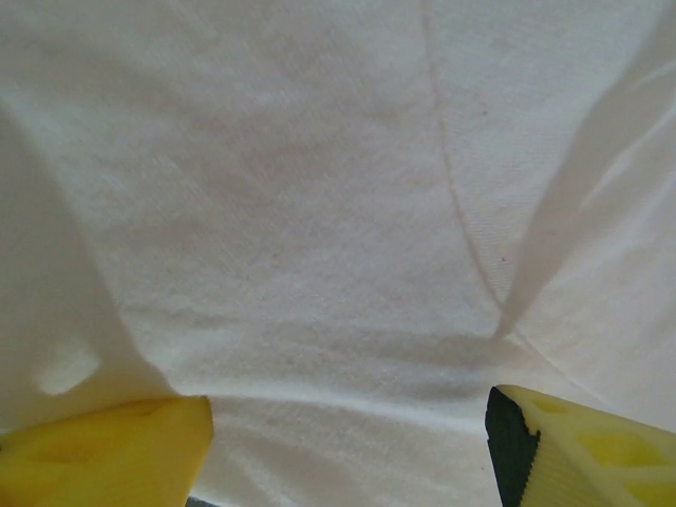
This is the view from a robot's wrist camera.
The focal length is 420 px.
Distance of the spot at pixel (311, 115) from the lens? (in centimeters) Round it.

7 centimeters from the camera.

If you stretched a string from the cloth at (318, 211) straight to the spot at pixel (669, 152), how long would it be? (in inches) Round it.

About 3 inches apart.

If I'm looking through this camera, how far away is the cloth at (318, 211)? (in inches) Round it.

It's about 3 inches away.

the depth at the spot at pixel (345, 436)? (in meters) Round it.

I'd estimate 0.10 meters.

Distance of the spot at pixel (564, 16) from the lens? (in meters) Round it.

The depth is 0.07 meters.

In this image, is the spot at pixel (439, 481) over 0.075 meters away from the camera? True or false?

True

